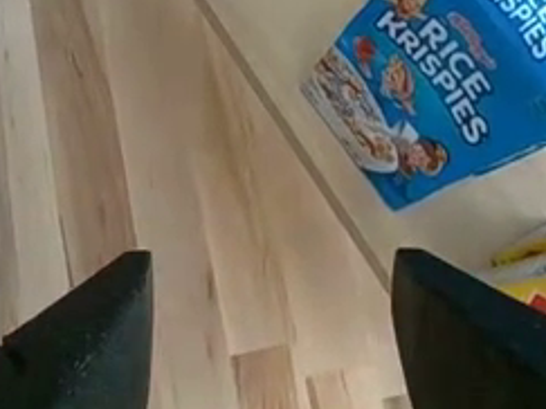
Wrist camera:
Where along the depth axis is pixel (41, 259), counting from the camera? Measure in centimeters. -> 42.7
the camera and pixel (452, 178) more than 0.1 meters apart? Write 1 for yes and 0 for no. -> 1
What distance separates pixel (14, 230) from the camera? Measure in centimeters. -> 42.6
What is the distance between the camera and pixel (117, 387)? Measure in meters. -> 0.081
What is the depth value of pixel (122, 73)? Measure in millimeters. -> 467
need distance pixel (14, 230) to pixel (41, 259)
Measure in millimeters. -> 24
